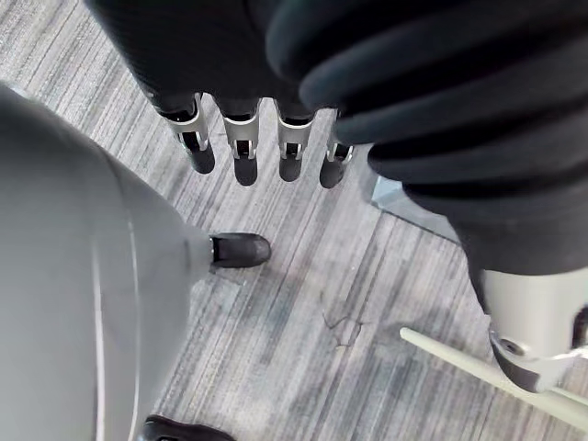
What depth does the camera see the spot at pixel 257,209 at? 57.2 centimetres
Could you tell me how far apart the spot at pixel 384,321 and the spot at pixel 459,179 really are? 58.6 centimetres
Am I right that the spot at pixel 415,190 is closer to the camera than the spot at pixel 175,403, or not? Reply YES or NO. YES
